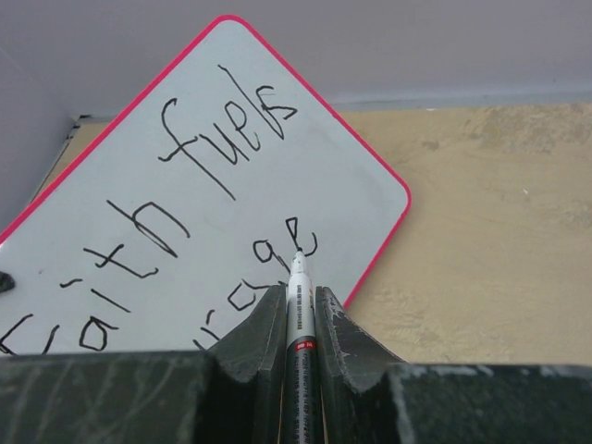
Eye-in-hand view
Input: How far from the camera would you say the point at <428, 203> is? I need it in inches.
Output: Looks like 19.8 in.
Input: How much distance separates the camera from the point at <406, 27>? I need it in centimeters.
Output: About 51.9 cm.
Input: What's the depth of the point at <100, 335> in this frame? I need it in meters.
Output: It's roughly 0.349 m from the lens.
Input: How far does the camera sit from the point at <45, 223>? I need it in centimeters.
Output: The camera is 33.9 cm from the point at <45, 223>.
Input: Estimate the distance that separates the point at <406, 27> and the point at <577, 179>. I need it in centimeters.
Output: Approximately 28.4 cm.
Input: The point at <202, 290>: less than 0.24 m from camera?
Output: No
